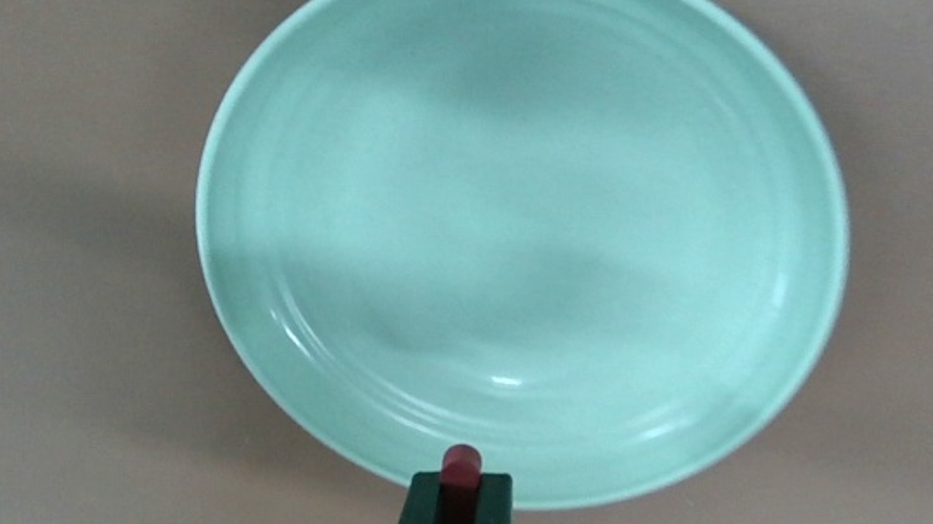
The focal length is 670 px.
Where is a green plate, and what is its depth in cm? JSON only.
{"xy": [521, 220], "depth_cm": 22.2}
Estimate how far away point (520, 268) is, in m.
0.231
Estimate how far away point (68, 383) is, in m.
0.281
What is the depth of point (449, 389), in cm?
25.7
